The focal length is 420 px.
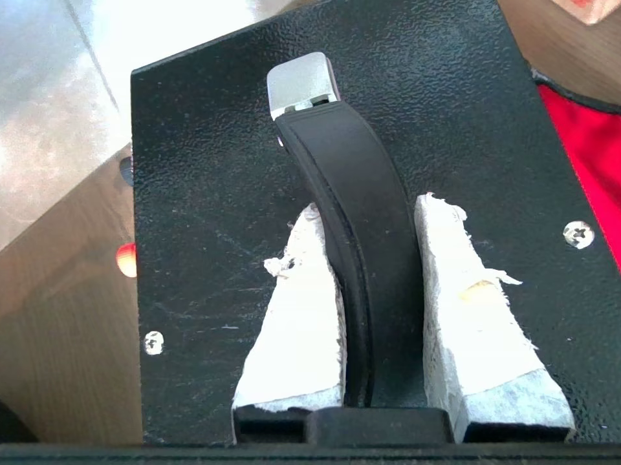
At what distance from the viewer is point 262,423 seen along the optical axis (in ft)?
0.222

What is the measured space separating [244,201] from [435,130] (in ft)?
0.226

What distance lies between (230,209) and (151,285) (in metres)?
0.036

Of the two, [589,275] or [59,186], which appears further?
[59,186]

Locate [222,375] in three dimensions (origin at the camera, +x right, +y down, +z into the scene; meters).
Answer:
(-0.026, 0.043, 0.127)

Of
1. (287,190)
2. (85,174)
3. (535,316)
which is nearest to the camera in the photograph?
(535,316)

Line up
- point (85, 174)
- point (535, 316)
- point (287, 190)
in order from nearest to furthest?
point (535, 316), point (287, 190), point (85, 174)

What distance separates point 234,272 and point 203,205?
1.08 inches

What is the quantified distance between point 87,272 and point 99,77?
28.1cm

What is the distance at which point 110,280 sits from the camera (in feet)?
1.765

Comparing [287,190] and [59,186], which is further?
[59,186]

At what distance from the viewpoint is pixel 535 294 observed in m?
0.115

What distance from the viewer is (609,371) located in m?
0.105

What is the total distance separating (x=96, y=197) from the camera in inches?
22.64

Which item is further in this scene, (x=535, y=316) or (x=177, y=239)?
(x=177, y=239)

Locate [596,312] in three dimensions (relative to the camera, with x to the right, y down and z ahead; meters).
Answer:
(0.079, 0.022, 0.110)

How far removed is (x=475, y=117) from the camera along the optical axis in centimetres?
13.7

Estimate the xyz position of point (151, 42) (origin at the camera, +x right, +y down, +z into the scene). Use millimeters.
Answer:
(-213, -256, 577)

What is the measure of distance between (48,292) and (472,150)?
0.609 meters

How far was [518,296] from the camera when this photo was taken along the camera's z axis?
0.116 meters

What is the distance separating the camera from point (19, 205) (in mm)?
636

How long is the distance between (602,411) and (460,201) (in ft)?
0.224

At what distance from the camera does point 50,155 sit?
0.627m
